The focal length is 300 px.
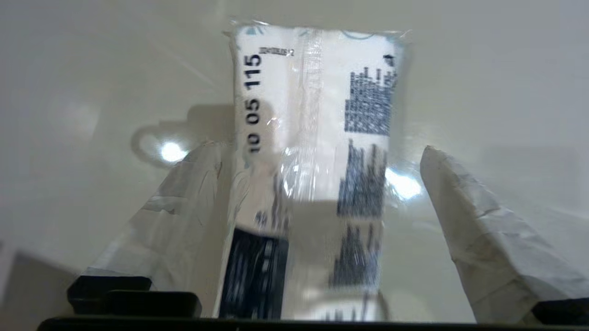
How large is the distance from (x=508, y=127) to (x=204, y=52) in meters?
0.271

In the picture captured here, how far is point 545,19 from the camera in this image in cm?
24.9

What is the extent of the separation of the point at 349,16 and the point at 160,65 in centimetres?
17.3

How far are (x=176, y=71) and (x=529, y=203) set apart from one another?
0.328m

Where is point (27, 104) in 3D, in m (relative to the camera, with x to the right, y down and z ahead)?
(-0.246, -0.060, 0.273)

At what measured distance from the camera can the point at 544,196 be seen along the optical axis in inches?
9.81

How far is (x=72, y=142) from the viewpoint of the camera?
0.889ft

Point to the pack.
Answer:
(313, 137)

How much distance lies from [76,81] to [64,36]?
0.141 ft

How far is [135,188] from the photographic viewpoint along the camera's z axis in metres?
0.267

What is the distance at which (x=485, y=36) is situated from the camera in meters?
0.252

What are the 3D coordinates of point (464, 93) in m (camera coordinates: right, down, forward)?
(0.145, -0.066, 0.253)

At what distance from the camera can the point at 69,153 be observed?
27.0 centimetres

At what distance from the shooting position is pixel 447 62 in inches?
10.02

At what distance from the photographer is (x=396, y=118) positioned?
25.4cm
